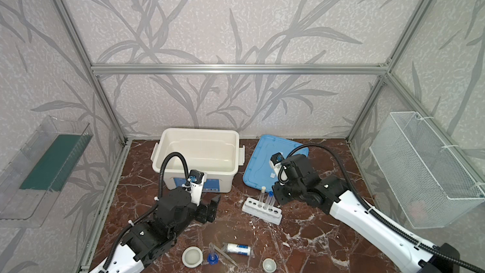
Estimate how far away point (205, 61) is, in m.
0.972
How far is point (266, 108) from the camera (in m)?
1.160
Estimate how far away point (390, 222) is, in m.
0.466
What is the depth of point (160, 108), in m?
1.147
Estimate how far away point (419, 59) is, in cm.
85.0
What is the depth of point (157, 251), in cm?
51.4
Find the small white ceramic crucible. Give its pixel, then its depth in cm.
(269, 265), 83.8 cm
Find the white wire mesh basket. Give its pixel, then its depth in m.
(428, 183), 0.655 m
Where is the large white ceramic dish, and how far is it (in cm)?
(192, 256), 85.2 cm
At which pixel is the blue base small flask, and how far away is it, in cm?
(213, 258), 85.9 cm
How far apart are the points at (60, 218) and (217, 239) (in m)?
0.560
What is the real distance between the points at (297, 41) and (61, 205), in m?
1.052
